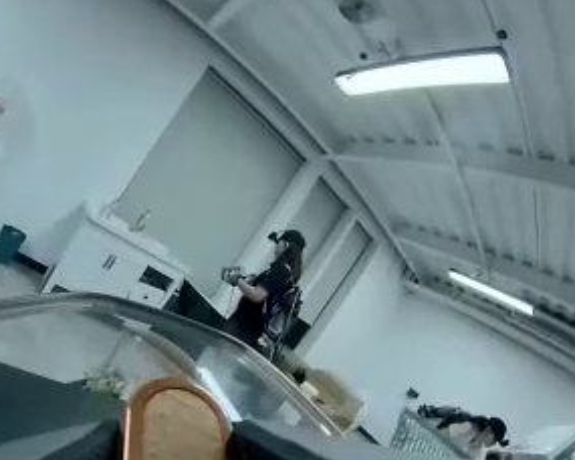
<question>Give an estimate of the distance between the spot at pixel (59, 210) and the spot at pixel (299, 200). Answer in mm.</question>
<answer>My estimate is 2629 millimetres.</answer>
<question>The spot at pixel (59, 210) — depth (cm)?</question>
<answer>212.9 centimetres from the camera.</answer>
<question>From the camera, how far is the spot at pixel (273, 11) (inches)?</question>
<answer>Roughly 89.8 inches from the viewpoint.</answer>
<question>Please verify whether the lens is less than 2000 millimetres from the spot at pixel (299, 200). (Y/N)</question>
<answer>N</answer>
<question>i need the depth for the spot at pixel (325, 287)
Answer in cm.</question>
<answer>It's 454.3 centimetres away.</answer>
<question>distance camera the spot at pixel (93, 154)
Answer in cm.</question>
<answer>It's roughly 225.8 centimetres from the lens.</answer>
